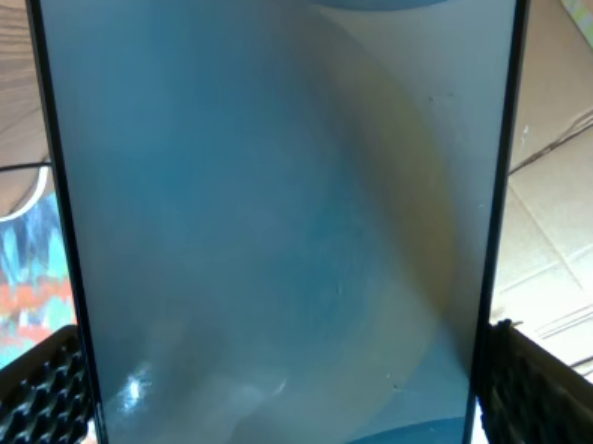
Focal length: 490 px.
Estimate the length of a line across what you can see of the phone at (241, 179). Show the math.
Actual span ≈ 7.1 cm
Edges: (56, 179), (504, 179)
Span in the image = 504 - 56 = 448 px
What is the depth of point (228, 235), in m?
0.08
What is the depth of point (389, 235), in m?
0.08
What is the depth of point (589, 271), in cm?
86.8
